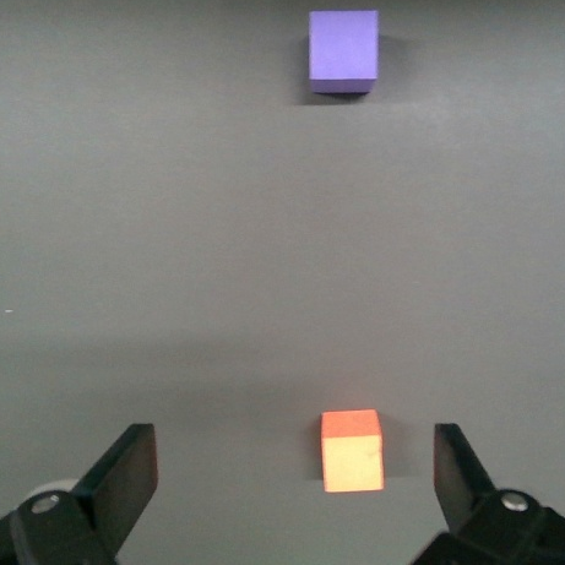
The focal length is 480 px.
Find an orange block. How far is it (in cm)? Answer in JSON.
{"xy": [353, 467], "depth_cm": 50.2}
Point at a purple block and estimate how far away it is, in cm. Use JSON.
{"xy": [342, 37], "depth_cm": 43.1}
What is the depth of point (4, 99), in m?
0.502
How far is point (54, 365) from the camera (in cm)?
54.9
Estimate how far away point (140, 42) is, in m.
0.491
